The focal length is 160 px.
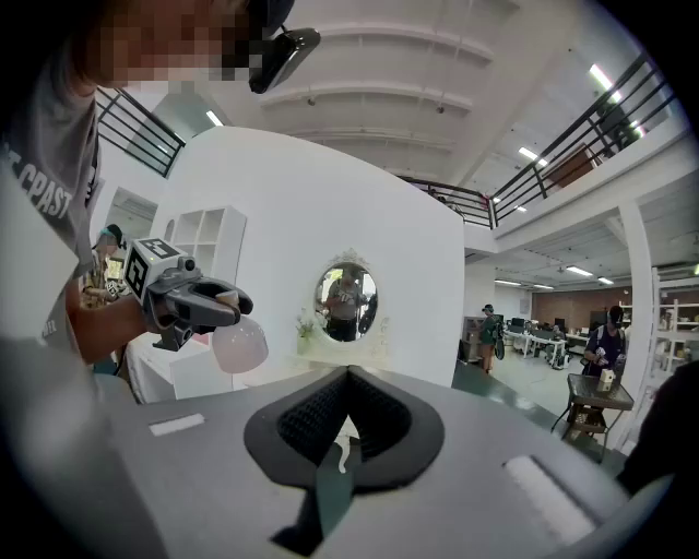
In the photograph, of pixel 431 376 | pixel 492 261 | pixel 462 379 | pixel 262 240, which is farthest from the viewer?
pixel 492 261

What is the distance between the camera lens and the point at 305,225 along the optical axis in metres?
1.301

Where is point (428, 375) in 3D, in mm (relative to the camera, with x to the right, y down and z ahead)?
(622, 744, 1136)

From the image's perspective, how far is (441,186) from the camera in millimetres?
3028

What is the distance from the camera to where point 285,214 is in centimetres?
132.4

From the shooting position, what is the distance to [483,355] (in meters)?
3.274

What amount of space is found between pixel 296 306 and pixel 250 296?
43.4cm

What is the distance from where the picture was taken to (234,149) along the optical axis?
1471mm

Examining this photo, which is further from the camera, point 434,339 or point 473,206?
point 473,206

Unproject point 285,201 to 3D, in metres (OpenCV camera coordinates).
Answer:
(-0.576, -0.714, 1.338)

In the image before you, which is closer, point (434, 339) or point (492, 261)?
point (434, 339)

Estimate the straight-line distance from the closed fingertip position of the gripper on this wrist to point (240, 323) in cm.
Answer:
17.9

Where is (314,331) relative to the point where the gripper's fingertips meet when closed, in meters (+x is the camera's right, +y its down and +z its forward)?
(-0.259, 0.317, 1.067)

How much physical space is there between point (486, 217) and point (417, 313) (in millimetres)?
3429

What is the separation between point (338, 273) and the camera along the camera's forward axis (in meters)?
1.239

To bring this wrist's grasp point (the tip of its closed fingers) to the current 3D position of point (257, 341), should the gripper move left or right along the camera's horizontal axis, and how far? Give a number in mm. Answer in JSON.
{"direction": "left", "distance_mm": 127}

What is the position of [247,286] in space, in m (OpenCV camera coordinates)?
(-0.884, 0.046, 1.289)

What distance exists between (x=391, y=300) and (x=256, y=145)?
2237mm

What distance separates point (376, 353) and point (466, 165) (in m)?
5.596

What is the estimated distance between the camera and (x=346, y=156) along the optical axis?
1355 millimetres

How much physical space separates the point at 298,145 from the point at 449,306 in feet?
6.881

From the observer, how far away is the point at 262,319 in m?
1.244

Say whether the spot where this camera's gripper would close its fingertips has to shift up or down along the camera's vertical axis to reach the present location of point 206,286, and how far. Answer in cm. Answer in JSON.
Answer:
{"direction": "up", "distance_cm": 4.5}

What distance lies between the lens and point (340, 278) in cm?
123.7

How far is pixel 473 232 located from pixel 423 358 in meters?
2.924

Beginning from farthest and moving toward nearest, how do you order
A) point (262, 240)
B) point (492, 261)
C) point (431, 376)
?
point (492, 261) > point (262, 240) > point (431, 376)

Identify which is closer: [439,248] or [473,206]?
[439,248]
